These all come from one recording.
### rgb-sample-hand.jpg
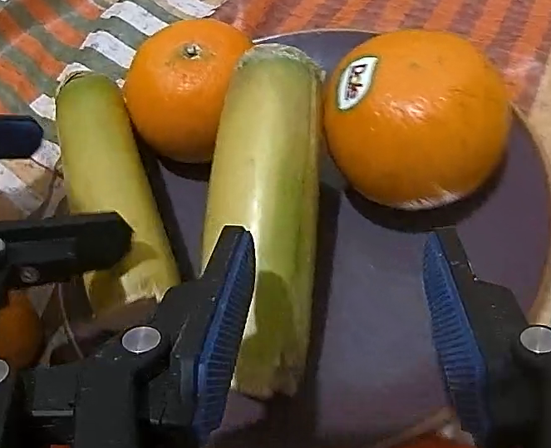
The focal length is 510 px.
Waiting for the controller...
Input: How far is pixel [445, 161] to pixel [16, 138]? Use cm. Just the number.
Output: 16
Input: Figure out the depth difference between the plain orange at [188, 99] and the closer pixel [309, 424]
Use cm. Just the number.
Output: 4
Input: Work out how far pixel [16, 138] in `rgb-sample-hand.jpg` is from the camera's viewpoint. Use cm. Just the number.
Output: 19
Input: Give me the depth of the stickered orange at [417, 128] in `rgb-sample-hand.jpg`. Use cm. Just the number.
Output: 15
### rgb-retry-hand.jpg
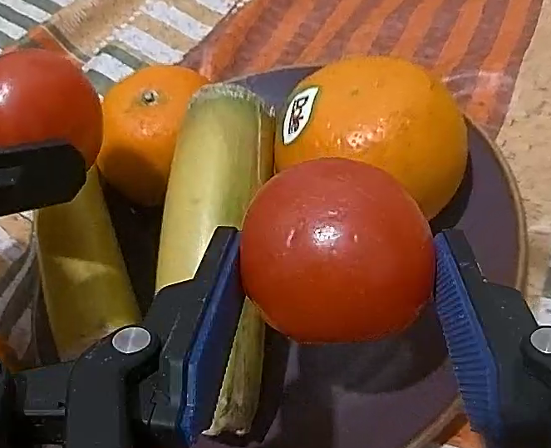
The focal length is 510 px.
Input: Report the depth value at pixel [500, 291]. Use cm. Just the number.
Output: 9
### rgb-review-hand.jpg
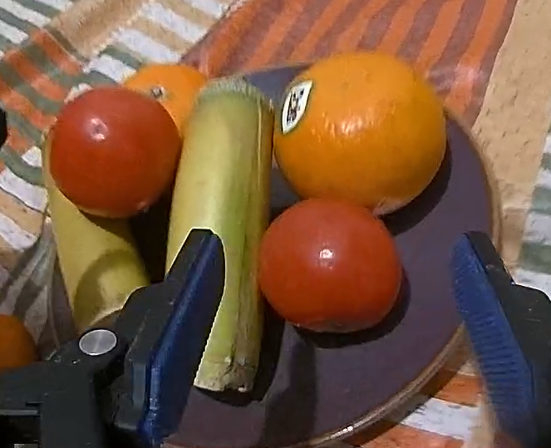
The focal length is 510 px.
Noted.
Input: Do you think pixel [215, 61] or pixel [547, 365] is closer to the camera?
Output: pixel [547, 365]
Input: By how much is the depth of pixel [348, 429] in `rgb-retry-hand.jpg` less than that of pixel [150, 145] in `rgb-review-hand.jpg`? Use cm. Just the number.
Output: 3
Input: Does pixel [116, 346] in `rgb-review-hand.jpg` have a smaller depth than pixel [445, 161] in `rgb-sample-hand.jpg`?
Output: yes
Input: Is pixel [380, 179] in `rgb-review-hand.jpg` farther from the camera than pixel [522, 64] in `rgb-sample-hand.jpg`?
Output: no
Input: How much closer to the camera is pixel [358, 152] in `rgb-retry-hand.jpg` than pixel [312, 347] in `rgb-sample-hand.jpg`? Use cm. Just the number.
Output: 2
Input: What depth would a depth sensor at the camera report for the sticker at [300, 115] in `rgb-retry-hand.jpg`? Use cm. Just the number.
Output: 16
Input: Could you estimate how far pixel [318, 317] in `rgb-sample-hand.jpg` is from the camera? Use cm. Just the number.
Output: 18
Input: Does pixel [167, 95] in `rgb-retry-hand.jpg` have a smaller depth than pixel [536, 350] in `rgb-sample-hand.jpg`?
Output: no
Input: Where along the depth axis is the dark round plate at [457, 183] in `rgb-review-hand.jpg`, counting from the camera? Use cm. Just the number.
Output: 19
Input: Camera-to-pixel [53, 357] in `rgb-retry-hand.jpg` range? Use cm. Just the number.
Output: 18
